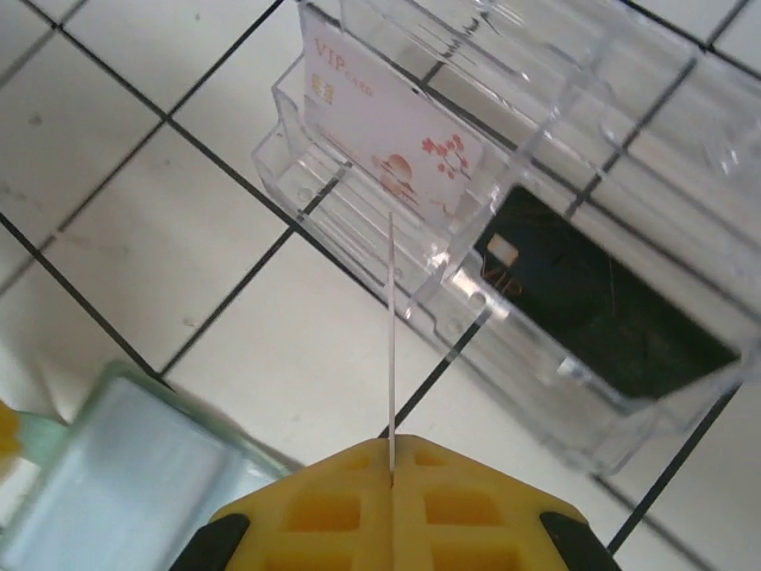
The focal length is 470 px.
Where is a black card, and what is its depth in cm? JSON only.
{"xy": [599, 317], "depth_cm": 15.6}
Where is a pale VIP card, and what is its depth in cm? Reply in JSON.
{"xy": [392, 150], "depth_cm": 18.5}
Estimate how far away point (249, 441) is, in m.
0.215
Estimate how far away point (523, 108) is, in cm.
23.4
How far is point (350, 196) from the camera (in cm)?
23.4
